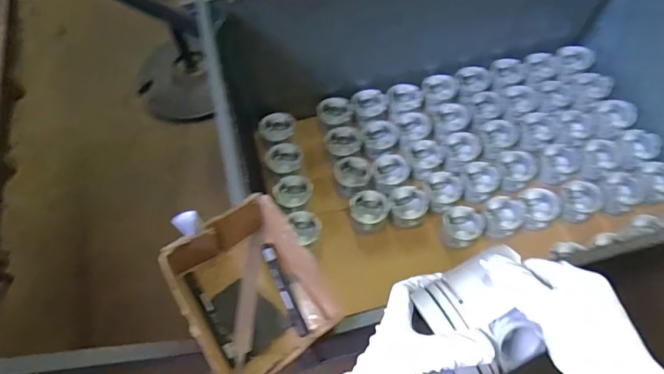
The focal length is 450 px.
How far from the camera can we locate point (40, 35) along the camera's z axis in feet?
5.555

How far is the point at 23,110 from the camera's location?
159.7cm

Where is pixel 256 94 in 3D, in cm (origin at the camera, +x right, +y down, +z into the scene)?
(-20.6, -25.2, 121.4)

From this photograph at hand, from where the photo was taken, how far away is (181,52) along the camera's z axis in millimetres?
1569

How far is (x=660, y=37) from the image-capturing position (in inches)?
43.56

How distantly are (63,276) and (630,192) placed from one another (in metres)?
1.564

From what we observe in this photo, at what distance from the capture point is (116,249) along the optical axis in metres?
1.398

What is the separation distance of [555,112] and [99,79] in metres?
1.625

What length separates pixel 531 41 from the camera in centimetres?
131.0

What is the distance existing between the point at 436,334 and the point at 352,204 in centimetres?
76.5

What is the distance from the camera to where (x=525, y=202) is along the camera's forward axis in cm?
111.2

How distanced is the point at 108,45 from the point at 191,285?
1.555 meters

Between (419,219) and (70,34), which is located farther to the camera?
(70,34)

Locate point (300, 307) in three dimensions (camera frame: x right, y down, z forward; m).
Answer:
(-0.044, 0.167, 0.623)

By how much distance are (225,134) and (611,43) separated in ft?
3.609

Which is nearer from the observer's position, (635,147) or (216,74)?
(216,74)

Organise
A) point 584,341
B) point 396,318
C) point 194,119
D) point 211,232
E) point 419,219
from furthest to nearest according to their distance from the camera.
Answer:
point 194,119 > point 419,219 > point 211,232 > point 396,318 > point 584,341

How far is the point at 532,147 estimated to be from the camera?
1203 millimetres

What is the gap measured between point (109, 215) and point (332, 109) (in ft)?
2.555

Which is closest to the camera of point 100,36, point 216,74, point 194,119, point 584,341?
point 584,341

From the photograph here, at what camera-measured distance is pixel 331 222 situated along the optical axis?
1174 mm

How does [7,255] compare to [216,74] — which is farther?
[7,255]

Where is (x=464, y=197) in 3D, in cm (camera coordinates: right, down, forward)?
(33.6, 2.6, 113.6)
